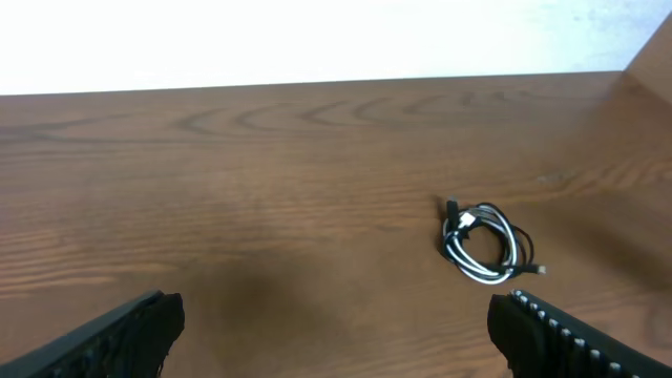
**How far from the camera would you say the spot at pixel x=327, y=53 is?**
62 centimetres

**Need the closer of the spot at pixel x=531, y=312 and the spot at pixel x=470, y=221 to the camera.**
the spot at pixel x=531, y=312

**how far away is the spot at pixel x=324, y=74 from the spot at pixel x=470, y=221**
39 centimetres

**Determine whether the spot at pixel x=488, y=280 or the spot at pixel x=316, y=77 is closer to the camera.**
the spot at pixel x=488, y=280

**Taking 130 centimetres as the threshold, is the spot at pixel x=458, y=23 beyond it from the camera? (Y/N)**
N

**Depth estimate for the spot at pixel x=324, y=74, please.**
65 centimetres

